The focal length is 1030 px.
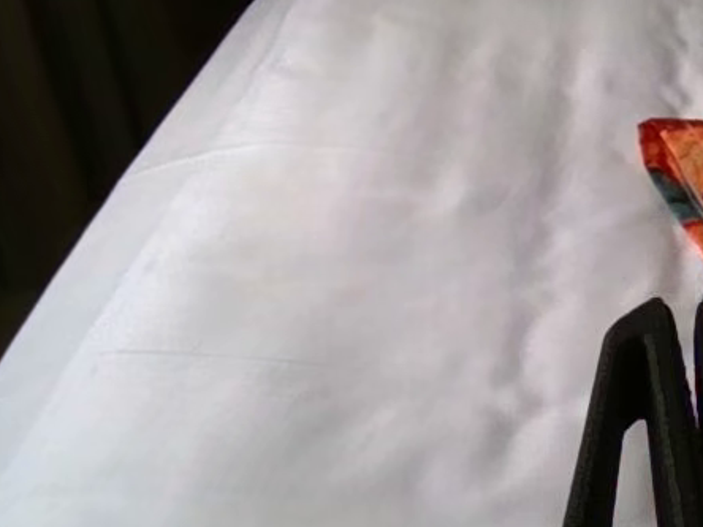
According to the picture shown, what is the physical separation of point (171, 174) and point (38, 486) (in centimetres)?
18.4

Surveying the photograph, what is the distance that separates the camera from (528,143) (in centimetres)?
54.1

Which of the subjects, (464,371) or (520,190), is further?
(520,190)

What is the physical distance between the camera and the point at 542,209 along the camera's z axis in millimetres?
488

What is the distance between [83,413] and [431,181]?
20.8 centimetres

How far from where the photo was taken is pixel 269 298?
41.8cm

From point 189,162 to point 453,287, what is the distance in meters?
0.14

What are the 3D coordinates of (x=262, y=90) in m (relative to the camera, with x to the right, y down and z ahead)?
(-0.042, -0.087, 0.565)

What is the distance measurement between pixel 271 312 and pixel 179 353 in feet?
0.13

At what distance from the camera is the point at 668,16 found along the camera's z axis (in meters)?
0.68

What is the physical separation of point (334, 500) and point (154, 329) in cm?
10.4

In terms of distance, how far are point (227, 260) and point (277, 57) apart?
0.653 ft

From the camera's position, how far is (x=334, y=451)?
1.151 feet

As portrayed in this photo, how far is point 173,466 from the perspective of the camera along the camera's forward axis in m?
0.34

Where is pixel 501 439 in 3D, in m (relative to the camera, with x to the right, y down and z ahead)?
(0.052, 0.062, 0.358)

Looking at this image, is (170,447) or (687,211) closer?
(170,447)

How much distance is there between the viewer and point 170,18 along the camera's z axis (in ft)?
6.33

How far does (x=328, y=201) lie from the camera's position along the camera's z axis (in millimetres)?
480

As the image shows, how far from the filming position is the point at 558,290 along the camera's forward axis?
1.425ft

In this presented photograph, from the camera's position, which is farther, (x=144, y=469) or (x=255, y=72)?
(x=255, y=72)

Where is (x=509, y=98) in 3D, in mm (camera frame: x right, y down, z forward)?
(88, -92, 581)
